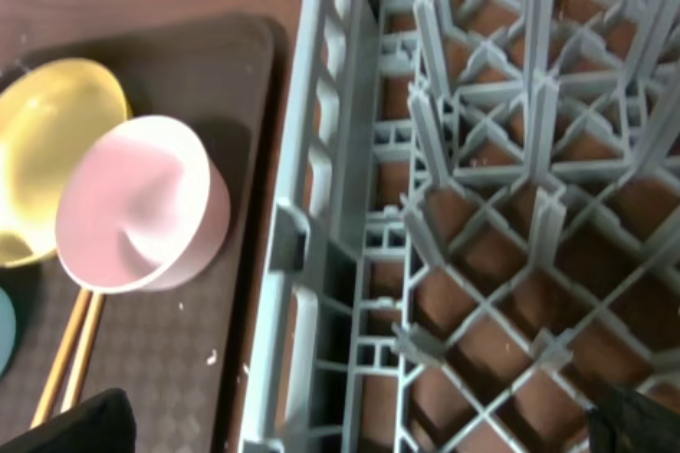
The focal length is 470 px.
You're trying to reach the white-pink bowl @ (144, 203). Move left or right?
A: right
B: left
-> B
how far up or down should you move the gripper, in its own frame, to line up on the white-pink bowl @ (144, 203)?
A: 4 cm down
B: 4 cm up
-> A
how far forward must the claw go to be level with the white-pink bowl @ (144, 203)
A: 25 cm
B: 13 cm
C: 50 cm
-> A
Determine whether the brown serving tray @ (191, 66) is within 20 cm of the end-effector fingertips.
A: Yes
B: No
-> B
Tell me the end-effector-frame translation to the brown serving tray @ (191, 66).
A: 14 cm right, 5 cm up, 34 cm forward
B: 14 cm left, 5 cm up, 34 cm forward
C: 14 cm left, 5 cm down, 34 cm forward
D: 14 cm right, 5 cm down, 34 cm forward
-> B
